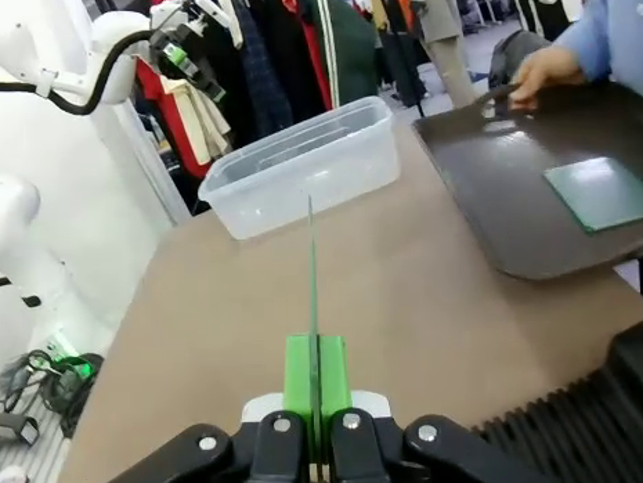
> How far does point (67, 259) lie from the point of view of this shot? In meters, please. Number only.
1.98
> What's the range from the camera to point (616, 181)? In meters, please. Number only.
0.41
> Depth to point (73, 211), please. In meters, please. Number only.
1.91
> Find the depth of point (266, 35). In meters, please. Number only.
1.79
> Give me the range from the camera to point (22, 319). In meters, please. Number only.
1.73
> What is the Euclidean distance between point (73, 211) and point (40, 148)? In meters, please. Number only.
0.30
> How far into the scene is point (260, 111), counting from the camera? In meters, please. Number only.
1.89
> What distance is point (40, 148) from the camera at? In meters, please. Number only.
1.79
